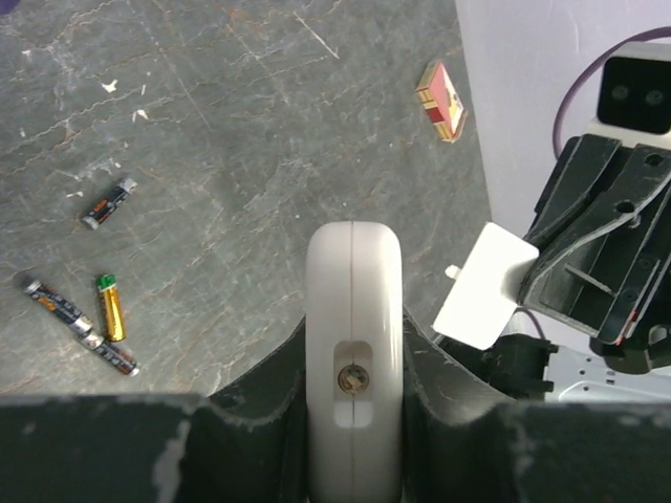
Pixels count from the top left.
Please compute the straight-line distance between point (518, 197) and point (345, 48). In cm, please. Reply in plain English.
From point (518, 197) to point (345, 48) it is 44.3 cm.
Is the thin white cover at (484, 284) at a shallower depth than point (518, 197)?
yes
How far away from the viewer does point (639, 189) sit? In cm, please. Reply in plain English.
The range from the camera to point (639, 189) is 20.9 cm.
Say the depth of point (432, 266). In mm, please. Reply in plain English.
Along the camera's viewing axis, point (432, 266) is 623 mm out.
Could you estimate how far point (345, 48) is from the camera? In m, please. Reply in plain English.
The camera sees point (345, 48) at a depth of 0.497 m.
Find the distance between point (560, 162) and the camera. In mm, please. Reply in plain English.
The camera sees point (560, 162) at a depth of 245 mm.
